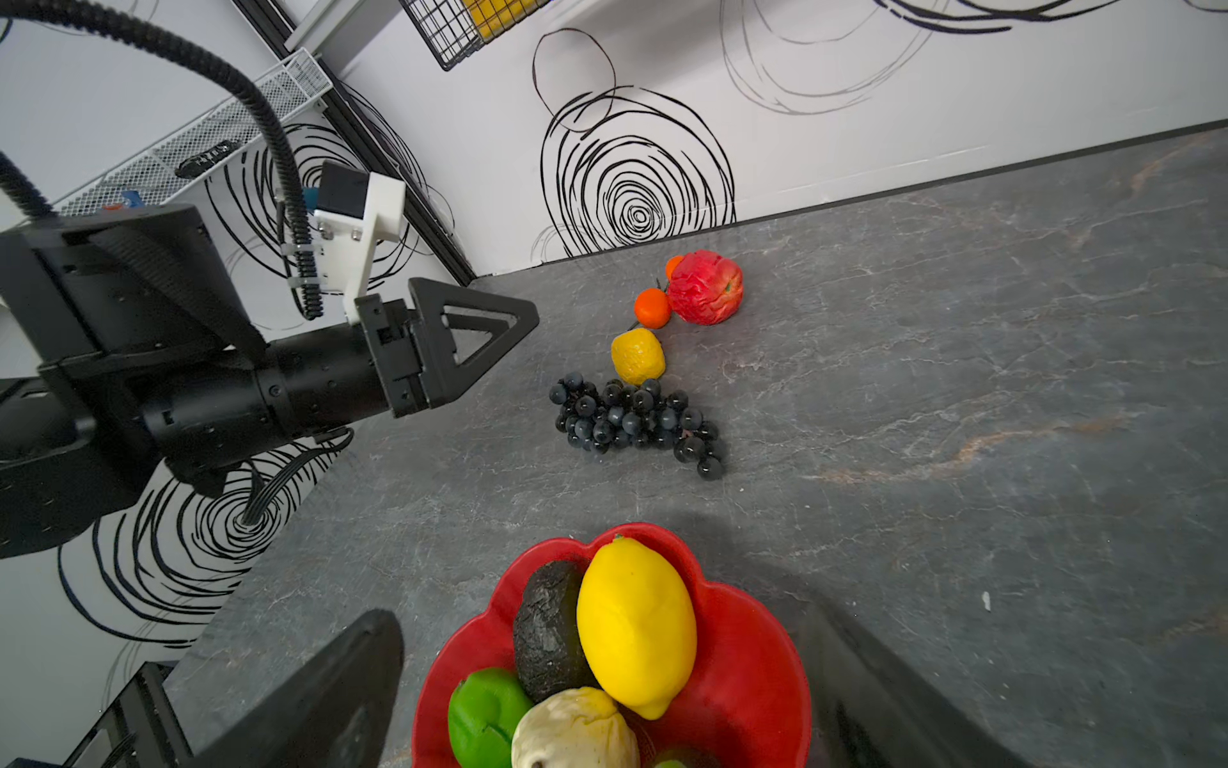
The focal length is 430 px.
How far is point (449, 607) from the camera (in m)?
0.392
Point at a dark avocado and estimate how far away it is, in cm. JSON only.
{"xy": [552, 665], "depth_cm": 26.0}
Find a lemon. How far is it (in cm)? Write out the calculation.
Pixel: (633, 609)
Edge pixels: (580, 591), (694, 662)
Apparent span = sqrt((694 - 580)^2 + (662 - 591)^2) = 134 px
Actual span: about 7.3 cm
Depth = focal length * actual span / apparent span = 430 * 7.3 / 134 = 23.4 cm
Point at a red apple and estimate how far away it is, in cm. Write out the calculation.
Pixel: (705, 283)
Edge pixels: (672, 275), (740, 303)
Apparent span = sqrt((740 - 672)^2 + (303 - 275)^2) = 74 px
Actual span: about 7.4 cm
Depth = focal length * actual span / apparent span = 430 * 7.4 / 74 = 43.0 cm
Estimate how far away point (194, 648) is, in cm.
53.5
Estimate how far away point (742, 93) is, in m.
0.495
